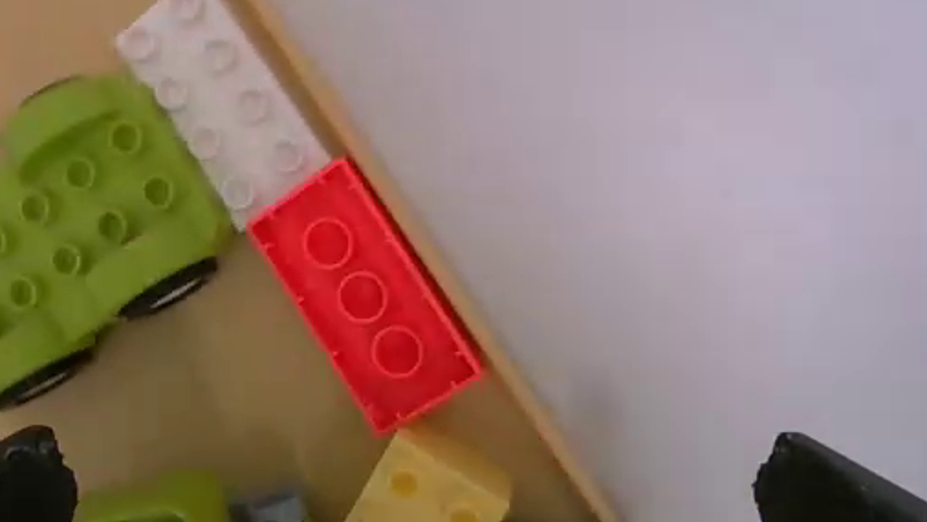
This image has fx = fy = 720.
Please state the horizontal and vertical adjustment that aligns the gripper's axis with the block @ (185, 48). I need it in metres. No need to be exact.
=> Move the gripper 0.06 metres left and 0.03 metres up.
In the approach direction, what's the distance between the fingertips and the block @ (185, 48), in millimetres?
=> 121 millimetres.
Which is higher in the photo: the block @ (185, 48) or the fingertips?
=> The block @ (185, 48) is higher in the photo.
